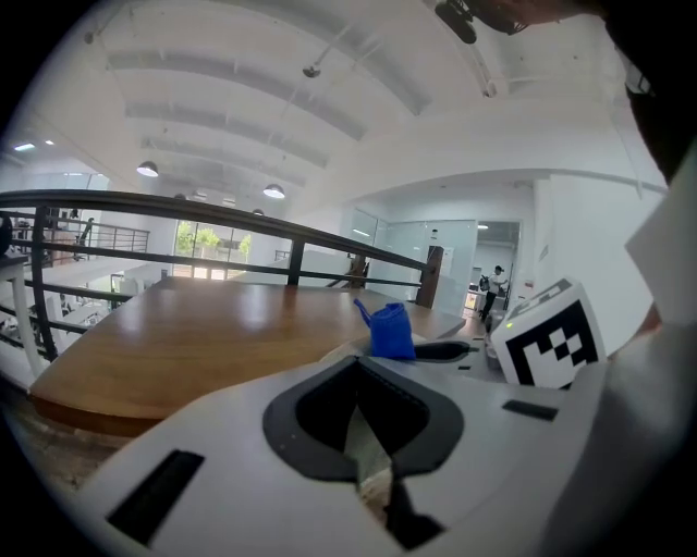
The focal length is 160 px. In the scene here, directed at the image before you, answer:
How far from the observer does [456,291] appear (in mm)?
3222

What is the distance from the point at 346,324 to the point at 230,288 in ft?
1.355

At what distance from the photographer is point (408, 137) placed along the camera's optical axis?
212.0cm

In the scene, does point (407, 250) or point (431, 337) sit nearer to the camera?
point (431, 337)

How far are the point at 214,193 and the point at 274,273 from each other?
6.592 m

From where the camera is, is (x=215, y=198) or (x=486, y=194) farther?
(x=215, y=198)

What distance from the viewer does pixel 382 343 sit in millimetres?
159

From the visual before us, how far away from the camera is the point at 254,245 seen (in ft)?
19.583

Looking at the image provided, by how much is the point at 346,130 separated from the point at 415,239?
10.052 ft

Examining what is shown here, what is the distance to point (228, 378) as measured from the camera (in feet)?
0.454

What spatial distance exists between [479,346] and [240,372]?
0.264m

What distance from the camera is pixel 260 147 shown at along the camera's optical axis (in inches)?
128.30

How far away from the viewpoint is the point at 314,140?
3.199 m

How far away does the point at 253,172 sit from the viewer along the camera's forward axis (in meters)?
4.176

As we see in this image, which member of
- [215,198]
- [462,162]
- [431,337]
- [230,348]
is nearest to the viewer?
[230,348]

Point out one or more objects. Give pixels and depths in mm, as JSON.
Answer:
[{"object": "cloth", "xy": [390, 330], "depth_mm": 158}]

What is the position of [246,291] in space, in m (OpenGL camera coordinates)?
(-0.351, -0.045, -0.499)

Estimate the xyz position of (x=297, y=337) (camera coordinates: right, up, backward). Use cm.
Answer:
(-9.4, -10.7, -27.5)
